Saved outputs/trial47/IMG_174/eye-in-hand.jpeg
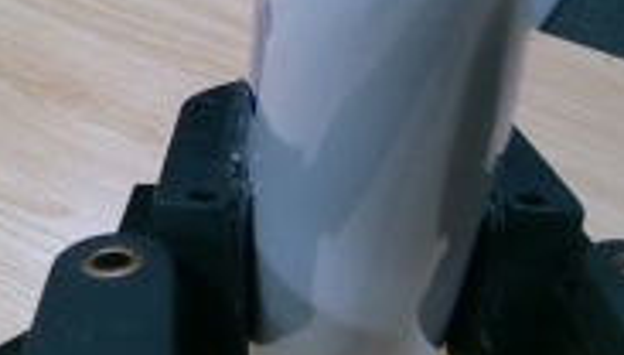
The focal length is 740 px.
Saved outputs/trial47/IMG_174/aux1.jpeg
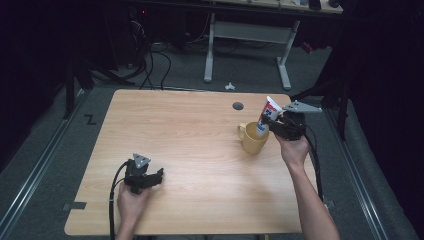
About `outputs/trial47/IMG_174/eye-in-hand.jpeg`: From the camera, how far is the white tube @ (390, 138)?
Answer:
6.5 centimeters
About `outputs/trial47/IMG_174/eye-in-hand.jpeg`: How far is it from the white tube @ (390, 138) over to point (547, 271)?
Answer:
2.7 centimeters
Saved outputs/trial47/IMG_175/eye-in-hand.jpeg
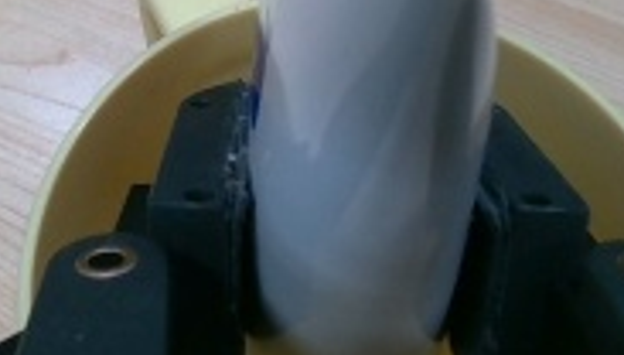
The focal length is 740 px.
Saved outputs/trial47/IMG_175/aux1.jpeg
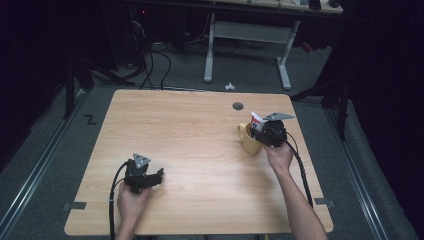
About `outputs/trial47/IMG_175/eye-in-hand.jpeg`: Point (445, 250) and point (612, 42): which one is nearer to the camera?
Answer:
point (445, 250)
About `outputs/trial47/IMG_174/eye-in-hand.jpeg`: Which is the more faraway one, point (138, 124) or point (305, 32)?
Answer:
point (138, 124)
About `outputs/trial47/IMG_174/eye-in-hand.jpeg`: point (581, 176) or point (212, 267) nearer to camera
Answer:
point (212, 267)
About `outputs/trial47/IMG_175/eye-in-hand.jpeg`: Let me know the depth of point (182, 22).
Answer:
12.2 centimeters
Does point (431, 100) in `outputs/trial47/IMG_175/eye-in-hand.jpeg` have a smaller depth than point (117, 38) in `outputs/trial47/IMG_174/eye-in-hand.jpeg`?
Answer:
yes
